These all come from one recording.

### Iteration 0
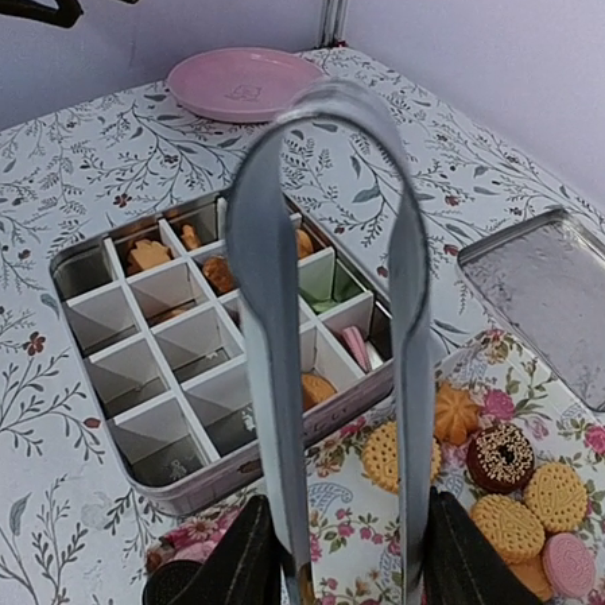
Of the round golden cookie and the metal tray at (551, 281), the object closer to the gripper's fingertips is the round golden cookie.

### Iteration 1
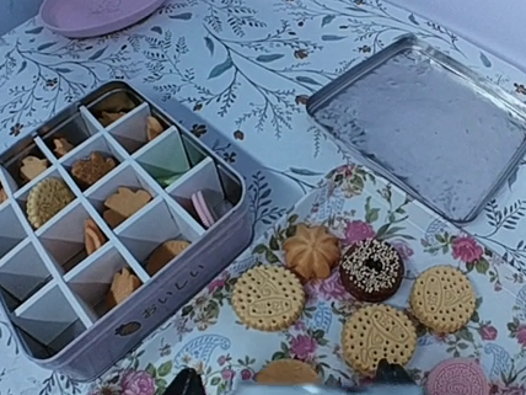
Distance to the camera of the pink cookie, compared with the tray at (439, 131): closer.
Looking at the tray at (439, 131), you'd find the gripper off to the left in this shot.
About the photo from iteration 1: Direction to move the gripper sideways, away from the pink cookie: left.
